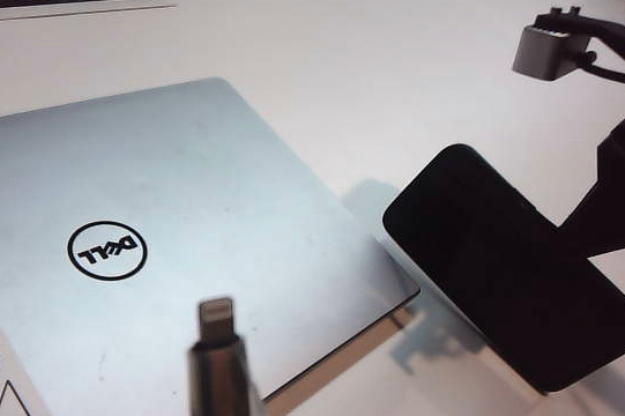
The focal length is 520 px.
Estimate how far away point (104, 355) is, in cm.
24.7
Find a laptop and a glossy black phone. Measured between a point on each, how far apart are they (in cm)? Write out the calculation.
Laptop: at (77, 273), depth ≈ 26.8 cm
Glossy black phone: at (508, 266), depth ≈ 32.7 cm
Offset in the image plane ≈ 24.5 cm
Depth offset = 32.7 - 26.8 = 5.9 cm
Distance = √(offset in the image plane² + depth offset²) = √(24.5² + 5.9²) = 25.2 cm
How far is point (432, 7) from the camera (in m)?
0.699
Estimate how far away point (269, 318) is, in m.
0.290
